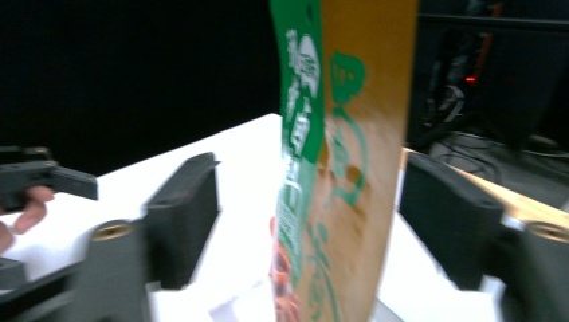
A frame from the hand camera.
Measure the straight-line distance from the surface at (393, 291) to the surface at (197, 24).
104.8 centimeters
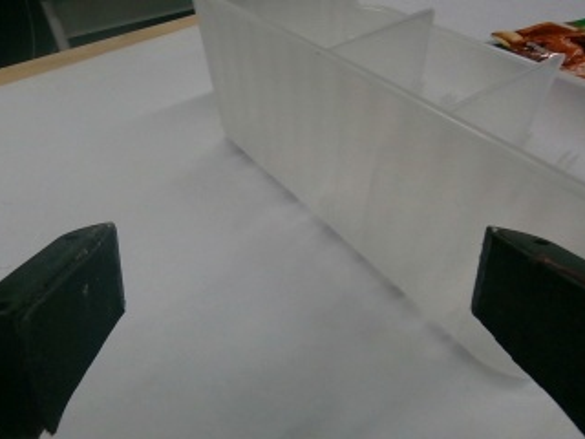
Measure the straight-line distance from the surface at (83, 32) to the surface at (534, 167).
169.8 centimeters
